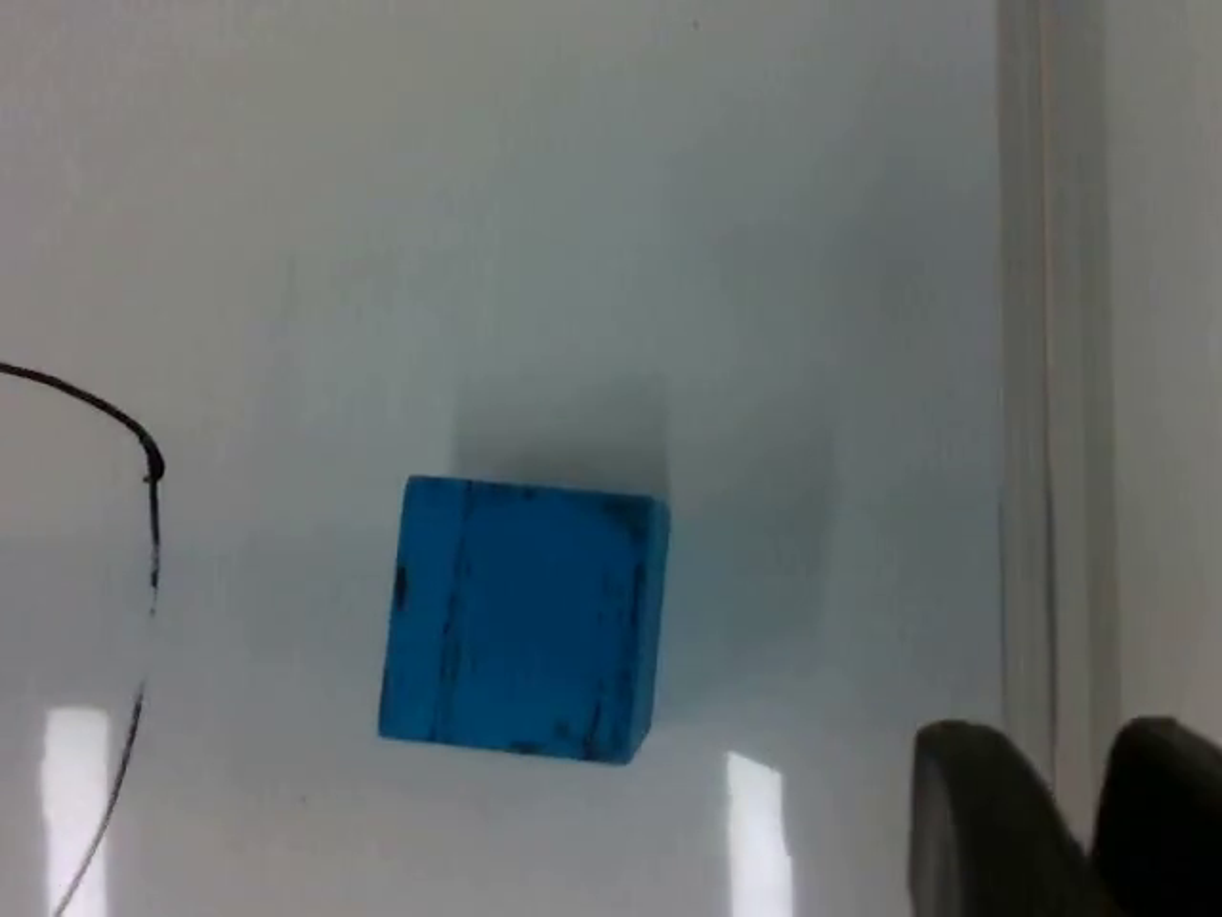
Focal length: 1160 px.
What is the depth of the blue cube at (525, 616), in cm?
21.6
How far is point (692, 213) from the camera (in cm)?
27.5
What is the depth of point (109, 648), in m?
0.287
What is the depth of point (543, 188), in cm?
28.1
